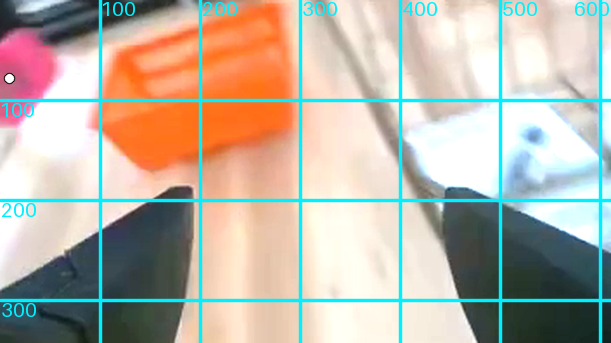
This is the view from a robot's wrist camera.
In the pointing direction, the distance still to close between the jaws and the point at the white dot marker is 15.4 cm.
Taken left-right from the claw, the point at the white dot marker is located 13.1 cm left.
